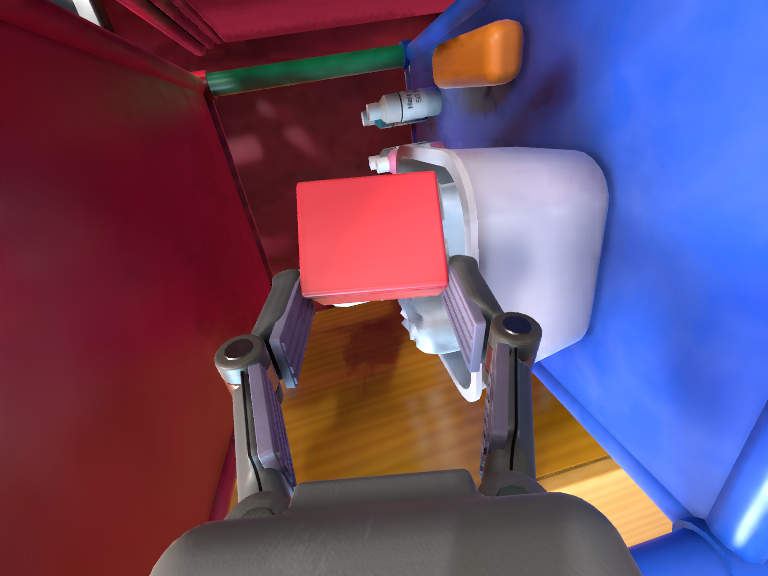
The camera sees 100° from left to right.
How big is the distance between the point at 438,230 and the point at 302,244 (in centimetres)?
5.6

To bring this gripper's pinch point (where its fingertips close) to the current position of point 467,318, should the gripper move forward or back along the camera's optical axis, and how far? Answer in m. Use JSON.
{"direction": "back", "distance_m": 0.027}

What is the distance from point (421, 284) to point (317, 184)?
60mm

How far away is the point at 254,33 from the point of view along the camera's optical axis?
1.574 ft

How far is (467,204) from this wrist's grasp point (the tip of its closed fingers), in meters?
0.071

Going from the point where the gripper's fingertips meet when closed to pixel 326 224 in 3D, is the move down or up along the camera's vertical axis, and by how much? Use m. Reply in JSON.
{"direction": "up", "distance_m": 0.031}

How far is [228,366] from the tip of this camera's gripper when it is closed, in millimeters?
62

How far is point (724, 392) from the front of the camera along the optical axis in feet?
0.525

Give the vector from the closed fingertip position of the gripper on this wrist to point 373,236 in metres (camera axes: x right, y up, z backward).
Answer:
(-0.002, 0.026, 0.004)

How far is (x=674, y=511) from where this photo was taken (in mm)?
200

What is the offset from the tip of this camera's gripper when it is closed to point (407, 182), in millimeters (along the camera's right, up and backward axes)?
(13, 50, 0)

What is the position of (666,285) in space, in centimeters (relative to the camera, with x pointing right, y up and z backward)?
(15.3, 0.1, -17.7)

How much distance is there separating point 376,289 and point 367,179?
0.154 ft

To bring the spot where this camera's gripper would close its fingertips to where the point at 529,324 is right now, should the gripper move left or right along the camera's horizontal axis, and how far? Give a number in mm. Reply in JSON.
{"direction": "right", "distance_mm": 47}

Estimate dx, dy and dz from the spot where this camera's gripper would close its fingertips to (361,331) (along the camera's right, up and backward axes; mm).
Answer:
(-42, -82, -517)

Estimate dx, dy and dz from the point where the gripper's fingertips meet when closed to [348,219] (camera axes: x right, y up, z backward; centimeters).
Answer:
(-1.2, 3.4, 0.3)

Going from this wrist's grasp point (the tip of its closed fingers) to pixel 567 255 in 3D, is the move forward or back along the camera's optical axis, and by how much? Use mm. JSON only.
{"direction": "forward", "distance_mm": 66}

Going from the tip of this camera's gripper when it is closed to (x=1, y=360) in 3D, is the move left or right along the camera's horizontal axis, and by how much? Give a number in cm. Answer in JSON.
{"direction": "left", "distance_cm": 14.4}

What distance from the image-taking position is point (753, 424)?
0.495ft

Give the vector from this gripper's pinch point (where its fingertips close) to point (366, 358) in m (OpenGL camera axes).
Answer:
(-0.028, -0.119, -0.439)
